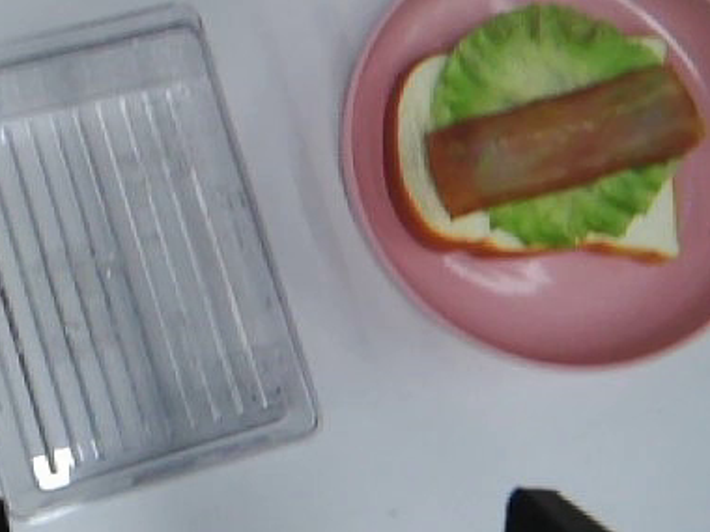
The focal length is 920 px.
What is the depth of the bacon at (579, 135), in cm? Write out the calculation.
True span ≈ 12.3 cm
Edge pixels: (434, 178), (693, 102)
Span in the image = √((693 − 434)² + (178 − 102)²) = 270 px
Depth = focal length × true span / span in the image = 920 × 12.3 / 270 = 41.9 cm
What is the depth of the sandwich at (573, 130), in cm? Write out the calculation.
True span ≈ 14.1 cm
Edge pixels: (387, 125), (700, 135)
Span in the image = √((700 − 387)² + (135 − 125)²) = 313 px
Depth = focal length × true span / span in the image = 920 × 14.1 / 313 = 41.4 cm
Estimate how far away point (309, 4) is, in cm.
44.7
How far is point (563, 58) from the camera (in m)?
0.43
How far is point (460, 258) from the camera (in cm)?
43.5
